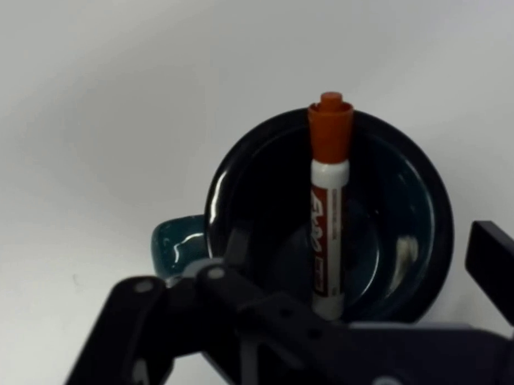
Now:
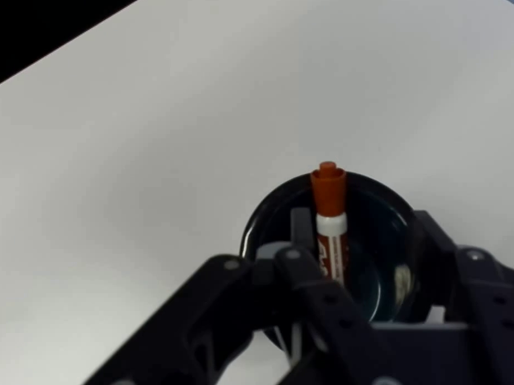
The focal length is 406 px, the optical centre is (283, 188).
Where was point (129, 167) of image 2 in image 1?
[57, 99]
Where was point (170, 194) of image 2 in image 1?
[104, 132]
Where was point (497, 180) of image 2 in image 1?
[487, 126]
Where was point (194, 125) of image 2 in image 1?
[136, 53]
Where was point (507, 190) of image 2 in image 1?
[498, 137]
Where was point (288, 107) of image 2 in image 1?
[248, 34]
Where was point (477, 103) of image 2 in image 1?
[471, 35]
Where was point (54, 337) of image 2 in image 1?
out of view
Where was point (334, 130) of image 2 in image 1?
[302, 62]
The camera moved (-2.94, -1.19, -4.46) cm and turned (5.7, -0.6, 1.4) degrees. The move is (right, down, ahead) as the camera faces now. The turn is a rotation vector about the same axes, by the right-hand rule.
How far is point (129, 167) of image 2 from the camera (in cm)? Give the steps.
Match in image 1: (57, 99)
Lens distortion: small
Corrected for the turn = (57, 99) rotated by (-5.7, 0.6, -1.4) degrees = (64, 146)
Parallax in x = 64 − 129 = -65 px
Pixels from centre = 64 − 283 = -219 px
Depth = (focal length × move right − pixels from centre × move ahead) ÷ parallax = (406 × (-2.94) − (-219) × (-4.46)) ÷ (-65) = (-1193.64 − 976.74) ÷ (-65) = -2170.38 ÷ (-65) = 33.4 cm
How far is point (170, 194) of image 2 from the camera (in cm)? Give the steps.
Match in image 1: (104, 132)
Lens distortion: small
Corrected for the turn = (104, 132) rotated by (-5.7, 0.6, -1.4) degrees = (110, 177)
Parallax in x = 110 − 170 = -60 px
Pixels from centre = 110 − 283 = -173 px
Depth = (focal length × move right − pixels from centre × move ahead) ÷ parallax = (406 × (-2.94) − (-173) × (-4.46)) ÷ (-60) = (-1193.64 − 771.58) ÷ (-60) = -1965.22 ÷ (-60) = 32.8 cm
